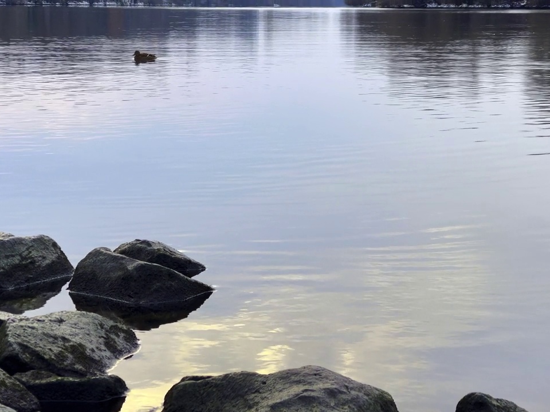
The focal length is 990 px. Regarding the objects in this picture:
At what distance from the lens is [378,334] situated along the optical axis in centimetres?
1244

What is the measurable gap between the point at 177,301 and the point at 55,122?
18.4 m

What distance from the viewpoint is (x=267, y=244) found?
55.0 ft

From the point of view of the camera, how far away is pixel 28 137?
27954 millimetres

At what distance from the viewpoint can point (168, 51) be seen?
70842 mm

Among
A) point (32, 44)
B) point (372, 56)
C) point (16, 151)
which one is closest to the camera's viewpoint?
point (16, 151)

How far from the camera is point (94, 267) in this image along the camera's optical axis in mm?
14341

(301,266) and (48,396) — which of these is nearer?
(48,396)

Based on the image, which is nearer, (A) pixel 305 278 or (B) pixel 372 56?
(A) pixel 305 278

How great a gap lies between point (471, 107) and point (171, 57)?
3267 cm

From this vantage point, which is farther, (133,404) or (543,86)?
(543,86)

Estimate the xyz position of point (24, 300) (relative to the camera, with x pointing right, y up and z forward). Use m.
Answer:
(-3.61, -1.37, 14.15)

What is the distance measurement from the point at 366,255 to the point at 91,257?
4455mm

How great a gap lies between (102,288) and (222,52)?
57.5 metres

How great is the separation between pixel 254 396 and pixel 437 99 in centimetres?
2914

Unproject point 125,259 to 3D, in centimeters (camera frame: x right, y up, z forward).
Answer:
(-214, -77, 1407)

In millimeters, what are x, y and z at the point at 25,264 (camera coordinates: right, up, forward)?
(-3734, -879, 14691)

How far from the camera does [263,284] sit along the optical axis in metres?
14.5

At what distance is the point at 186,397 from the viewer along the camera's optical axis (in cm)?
969

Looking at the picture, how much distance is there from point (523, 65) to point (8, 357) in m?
45.9

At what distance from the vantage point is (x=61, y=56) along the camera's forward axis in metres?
63.1

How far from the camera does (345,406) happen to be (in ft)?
28.9

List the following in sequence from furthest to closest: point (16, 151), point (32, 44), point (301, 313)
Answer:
point (32, 44), point (16, 151), point (301, 313)
